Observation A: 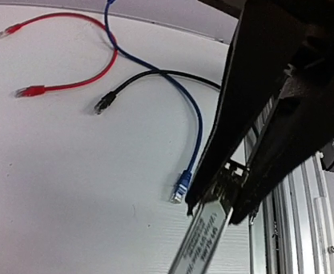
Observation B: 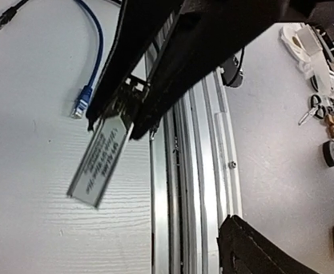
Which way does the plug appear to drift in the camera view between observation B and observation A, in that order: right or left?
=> Right.
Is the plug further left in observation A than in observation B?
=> No.
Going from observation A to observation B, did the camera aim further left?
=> No.
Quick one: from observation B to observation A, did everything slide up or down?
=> Down.
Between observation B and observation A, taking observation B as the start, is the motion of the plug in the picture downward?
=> Yes.
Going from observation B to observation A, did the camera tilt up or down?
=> Up.
